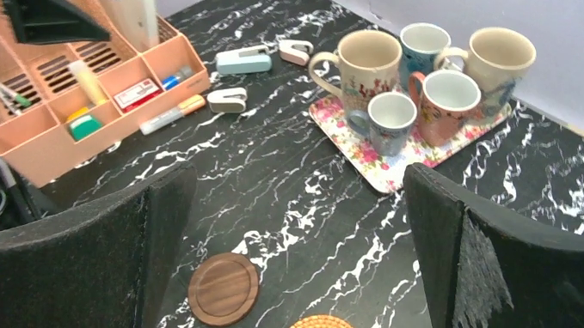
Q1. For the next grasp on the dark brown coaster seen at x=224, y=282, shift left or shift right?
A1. left

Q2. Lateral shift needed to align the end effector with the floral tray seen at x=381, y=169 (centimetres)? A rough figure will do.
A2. 11 cm to the right

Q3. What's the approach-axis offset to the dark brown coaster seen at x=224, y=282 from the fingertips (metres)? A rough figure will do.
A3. ~0.07 m

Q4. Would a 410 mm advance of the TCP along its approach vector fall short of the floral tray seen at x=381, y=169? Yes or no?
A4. no

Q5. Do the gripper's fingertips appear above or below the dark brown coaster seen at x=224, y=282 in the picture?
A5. above

